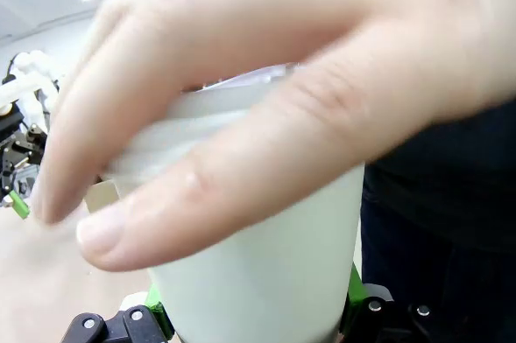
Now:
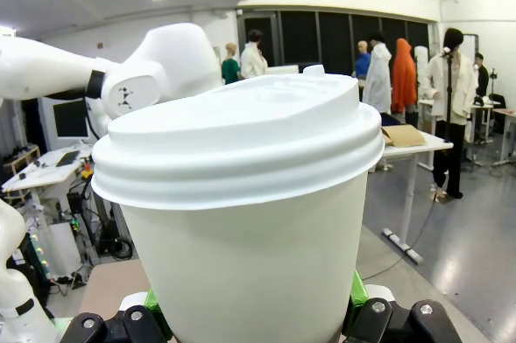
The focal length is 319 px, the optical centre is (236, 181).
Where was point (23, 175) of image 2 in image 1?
out of view
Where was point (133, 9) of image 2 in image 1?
[65, 11]
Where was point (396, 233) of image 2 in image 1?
hidden
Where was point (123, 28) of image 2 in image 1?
[57, 33]
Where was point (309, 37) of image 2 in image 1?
hidden
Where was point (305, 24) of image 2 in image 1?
hidden
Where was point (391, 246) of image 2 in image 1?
hidden
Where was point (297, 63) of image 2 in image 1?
hidden
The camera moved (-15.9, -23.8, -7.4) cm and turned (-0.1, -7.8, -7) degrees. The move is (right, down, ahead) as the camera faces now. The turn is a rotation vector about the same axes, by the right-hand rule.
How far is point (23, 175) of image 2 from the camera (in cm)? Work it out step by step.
Match in image 1: out of view, so can't triangulate
Estimated depth ≈ 209.9 cm
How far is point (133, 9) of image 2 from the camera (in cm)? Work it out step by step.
Match in image 1: (65, 11)
Lens distortion: too large to triangulate
Estimated depth ≈ 474.4 cm
